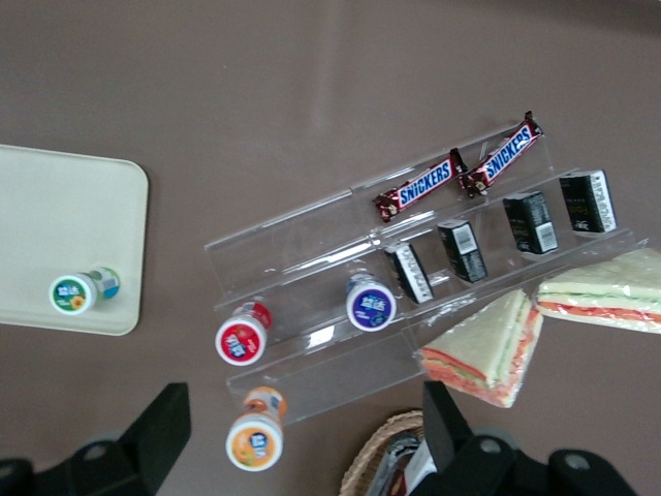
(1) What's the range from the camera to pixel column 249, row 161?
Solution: 23.3 in
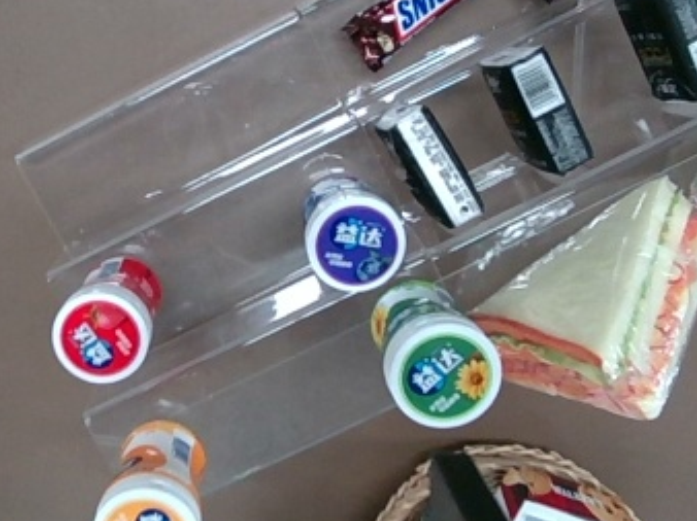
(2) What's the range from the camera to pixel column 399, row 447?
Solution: 25.9 in
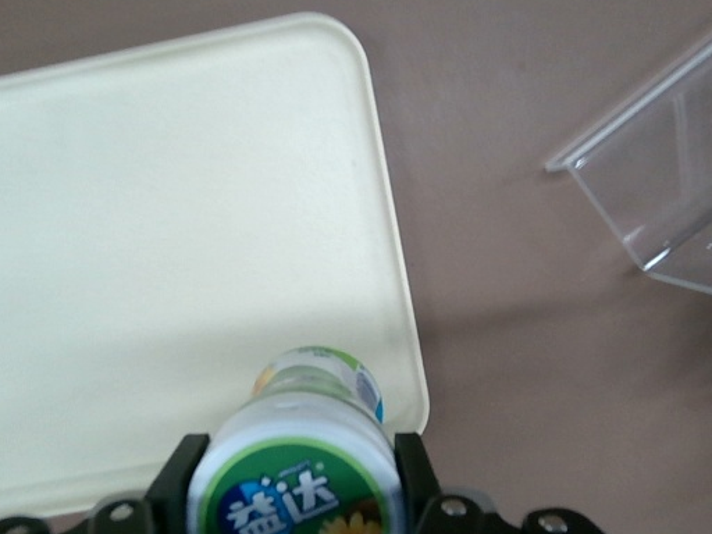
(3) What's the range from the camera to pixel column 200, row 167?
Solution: 12.4 in
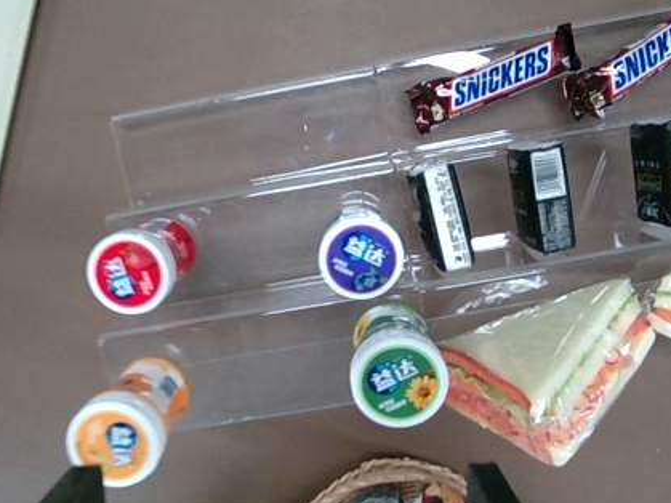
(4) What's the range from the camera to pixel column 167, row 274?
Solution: 15.9 in
